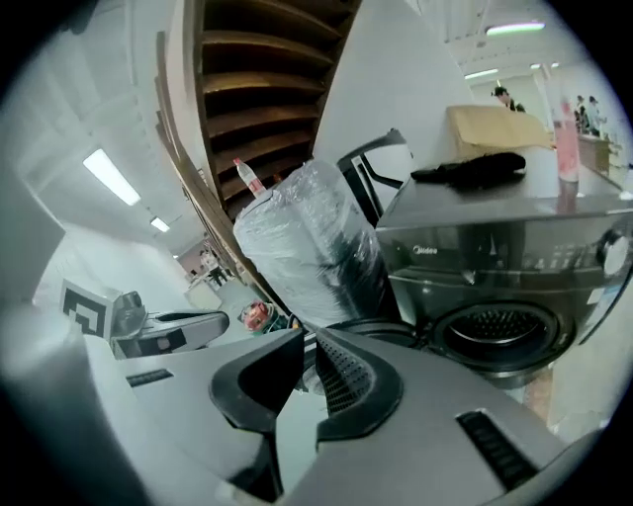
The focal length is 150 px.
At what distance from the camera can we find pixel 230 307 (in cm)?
264.4

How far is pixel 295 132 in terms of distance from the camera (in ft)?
4.15

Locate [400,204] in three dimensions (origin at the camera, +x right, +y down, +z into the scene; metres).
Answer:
(0.228, -0.131, 0.355)

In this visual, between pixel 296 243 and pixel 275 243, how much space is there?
4.03 inches

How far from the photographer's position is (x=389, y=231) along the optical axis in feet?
0.96

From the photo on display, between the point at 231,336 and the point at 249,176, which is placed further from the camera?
the point at 231,336

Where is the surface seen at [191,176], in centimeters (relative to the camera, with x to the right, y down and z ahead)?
(-100.2, -62.4, 92.5)

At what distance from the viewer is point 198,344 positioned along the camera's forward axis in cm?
12.7

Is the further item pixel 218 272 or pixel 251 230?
pixel 218 272

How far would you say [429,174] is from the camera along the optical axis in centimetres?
38.9

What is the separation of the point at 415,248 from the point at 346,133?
156.1 centimetres

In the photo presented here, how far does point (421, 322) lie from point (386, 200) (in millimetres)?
915

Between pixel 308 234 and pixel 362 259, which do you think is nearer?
pixel 308 234

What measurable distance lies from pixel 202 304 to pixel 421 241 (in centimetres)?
366.0

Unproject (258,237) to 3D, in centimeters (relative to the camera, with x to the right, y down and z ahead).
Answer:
(-26.2, -7.2, 66.9)

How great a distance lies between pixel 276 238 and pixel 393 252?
458mm

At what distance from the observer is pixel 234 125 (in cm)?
72.5

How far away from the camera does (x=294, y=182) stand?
1.713ft

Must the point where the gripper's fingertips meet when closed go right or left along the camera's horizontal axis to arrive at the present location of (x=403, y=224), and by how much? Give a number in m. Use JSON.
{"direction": "right", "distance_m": 0.183}

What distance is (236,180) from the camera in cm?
114.3

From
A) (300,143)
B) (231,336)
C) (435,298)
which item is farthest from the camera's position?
(231,336)

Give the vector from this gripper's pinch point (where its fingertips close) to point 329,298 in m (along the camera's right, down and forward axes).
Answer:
(0.079, 0.165, 0.577)

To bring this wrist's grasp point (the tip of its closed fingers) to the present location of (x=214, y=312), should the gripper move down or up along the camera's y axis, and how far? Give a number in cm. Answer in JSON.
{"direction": "down", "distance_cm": 2.7}

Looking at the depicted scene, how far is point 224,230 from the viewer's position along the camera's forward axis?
1.14 m

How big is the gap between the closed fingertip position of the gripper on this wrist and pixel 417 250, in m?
0.28

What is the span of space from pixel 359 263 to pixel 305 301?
1.173 ft

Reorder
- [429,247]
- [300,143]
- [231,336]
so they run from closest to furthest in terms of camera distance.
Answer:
1. [429,247]
2. [300,143]
3. [231,336]
